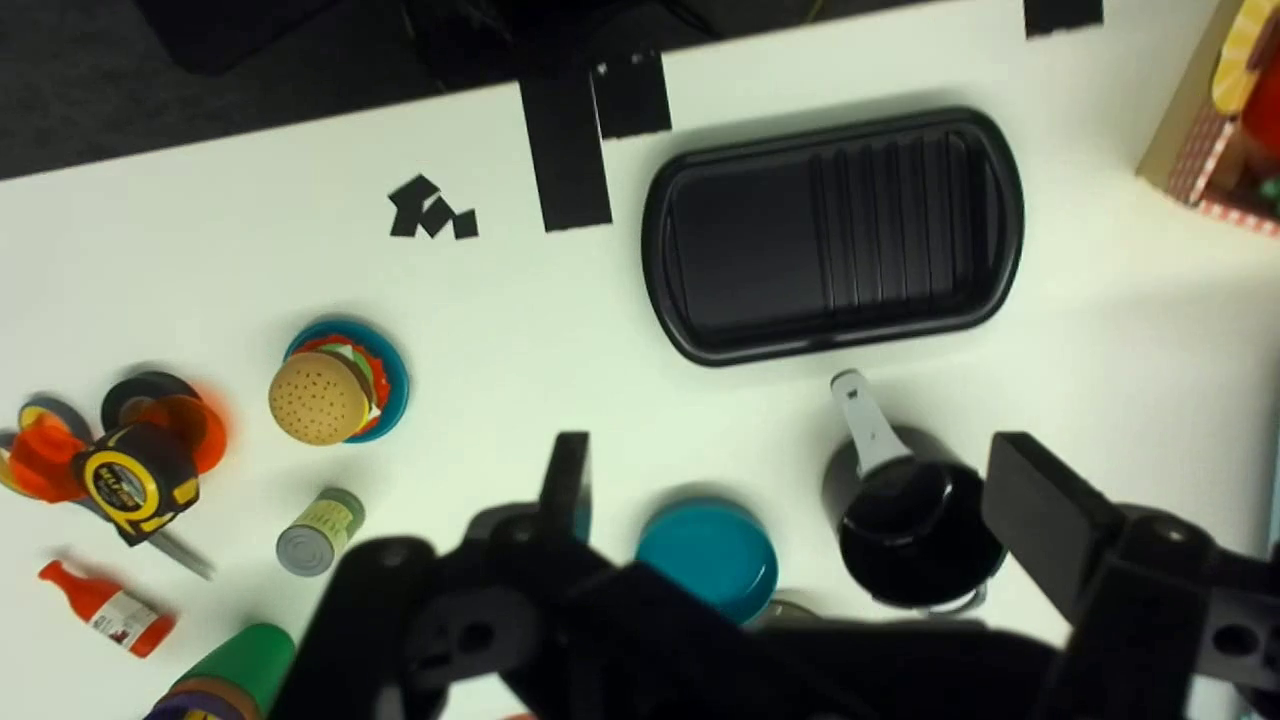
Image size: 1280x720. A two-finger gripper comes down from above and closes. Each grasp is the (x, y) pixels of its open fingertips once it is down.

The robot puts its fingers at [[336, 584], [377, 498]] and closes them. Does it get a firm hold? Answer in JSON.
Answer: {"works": false, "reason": "slips"}

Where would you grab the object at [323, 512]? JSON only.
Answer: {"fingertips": [[290, 506], [351, 554]]}

